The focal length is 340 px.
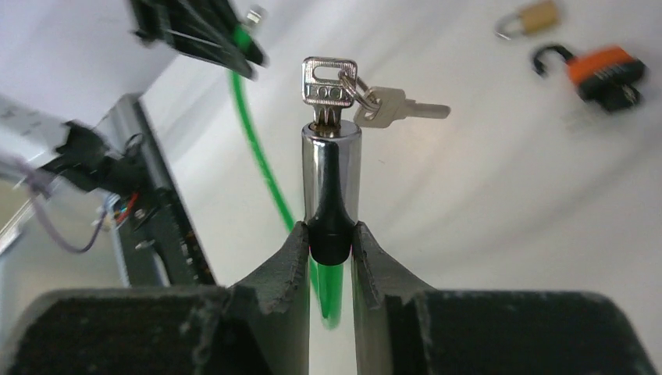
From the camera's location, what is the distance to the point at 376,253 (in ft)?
0.339

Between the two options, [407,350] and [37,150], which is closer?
[407,350]

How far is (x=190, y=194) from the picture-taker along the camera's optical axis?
541mm

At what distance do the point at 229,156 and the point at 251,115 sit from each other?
0.249ft

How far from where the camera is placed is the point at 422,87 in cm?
40.1

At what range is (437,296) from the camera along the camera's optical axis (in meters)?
0.034

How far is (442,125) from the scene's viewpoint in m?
0.369

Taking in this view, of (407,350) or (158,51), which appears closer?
(407,350)

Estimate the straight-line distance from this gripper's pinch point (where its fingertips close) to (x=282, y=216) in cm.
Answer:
29.0

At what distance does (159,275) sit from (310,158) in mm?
474

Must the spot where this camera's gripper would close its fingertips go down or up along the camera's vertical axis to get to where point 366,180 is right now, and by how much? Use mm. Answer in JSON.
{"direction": "up", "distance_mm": 27}

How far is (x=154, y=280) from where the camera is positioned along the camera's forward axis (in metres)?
0.496

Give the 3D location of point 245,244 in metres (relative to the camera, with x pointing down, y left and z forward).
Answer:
(0.075, 0.117, 0.446)

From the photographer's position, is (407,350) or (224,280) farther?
(224,280)

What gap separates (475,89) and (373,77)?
5.29 inches

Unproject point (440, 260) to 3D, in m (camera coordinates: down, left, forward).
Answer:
(0.069, -0.101, 0.319)

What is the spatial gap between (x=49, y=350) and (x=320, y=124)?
0.101 meters

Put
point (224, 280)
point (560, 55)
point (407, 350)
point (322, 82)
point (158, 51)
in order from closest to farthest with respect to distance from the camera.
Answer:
point (407, 350) < point (322, 82) < point (560, 55) < point (224, 280) < point (158, 51)

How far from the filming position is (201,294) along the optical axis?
0.035 meters

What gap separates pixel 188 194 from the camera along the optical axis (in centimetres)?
54.4

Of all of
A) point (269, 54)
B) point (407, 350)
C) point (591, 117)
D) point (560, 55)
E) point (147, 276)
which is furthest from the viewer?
point (269, 54)

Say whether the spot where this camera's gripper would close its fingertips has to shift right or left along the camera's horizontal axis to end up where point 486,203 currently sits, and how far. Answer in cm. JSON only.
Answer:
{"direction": "right", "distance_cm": 14.6}

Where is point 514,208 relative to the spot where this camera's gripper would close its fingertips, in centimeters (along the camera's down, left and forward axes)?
(0.1, -16.5, 15.5)

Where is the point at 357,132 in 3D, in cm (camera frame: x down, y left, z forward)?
(-2.0, -0.9, 12.0)

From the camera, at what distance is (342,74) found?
120 millimetres

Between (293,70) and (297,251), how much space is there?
474 millimetres

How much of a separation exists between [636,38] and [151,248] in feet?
2.146
